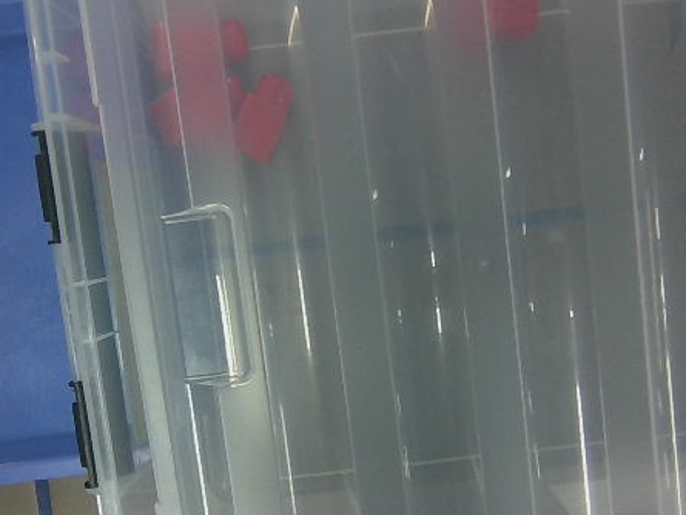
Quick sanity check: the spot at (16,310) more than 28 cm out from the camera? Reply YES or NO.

YES

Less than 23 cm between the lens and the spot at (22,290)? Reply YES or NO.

NO

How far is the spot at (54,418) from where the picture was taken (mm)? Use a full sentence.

The camera sees the spot at (54,418) at a depth of 494 mm.

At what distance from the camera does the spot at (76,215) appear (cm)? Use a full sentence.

The distance from the camera to the spot at (76,215) is 31.7 cm.

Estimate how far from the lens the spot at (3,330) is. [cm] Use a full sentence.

In this image, the depth of the spot at (3,330) is roughly 48.8 cm.

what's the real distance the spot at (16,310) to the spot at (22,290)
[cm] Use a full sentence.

The distance of the spot at (16,310) from the spot at (22,290) is about 1.5 cm.

